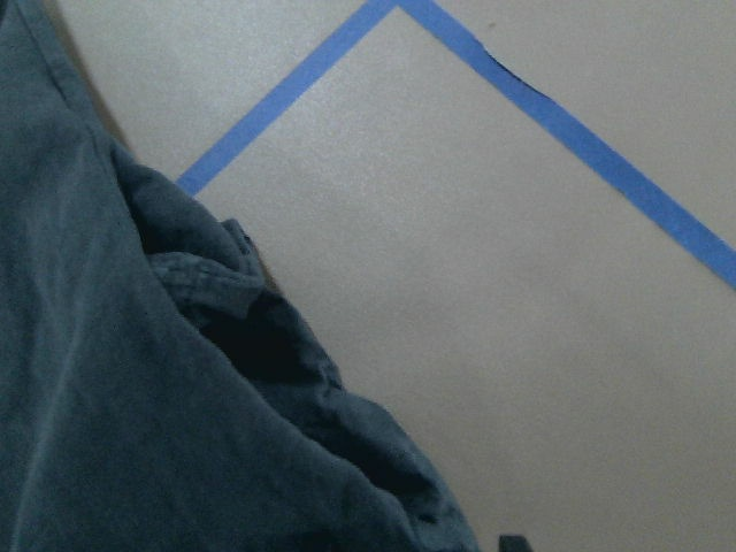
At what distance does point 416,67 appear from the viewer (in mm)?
197

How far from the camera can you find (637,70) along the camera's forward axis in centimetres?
18.3

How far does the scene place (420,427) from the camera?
17.1 cm

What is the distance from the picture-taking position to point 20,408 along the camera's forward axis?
0.605ft

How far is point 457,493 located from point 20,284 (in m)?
0.166

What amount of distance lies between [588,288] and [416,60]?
0.102 m

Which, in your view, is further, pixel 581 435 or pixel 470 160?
pixel 470 160

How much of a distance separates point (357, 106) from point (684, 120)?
0.112m

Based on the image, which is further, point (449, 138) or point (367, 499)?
point (449, 138)

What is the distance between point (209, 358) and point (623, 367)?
128 millimetres

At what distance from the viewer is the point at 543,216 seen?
0.178m

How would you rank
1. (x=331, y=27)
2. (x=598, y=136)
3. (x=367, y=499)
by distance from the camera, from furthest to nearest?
(x=331, y=27) → (x=598, y=136) → (x=367, y=499)

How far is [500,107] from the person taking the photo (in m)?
0.188

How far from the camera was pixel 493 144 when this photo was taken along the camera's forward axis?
0.611ft

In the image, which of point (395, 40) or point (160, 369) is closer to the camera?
point (160, 369)

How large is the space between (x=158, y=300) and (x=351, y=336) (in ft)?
0.206

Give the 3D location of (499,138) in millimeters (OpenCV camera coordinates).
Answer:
(46, -48, 186)

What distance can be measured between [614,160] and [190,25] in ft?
0.562

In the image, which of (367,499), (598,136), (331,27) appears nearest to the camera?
(367,499)

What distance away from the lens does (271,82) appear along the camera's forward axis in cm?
20.5

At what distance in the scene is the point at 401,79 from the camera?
0.645 ft

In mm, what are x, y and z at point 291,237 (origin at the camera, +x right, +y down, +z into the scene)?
(-28, -13, 191)

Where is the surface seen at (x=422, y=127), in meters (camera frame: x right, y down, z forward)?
(0.019, -0.053, 0.191)
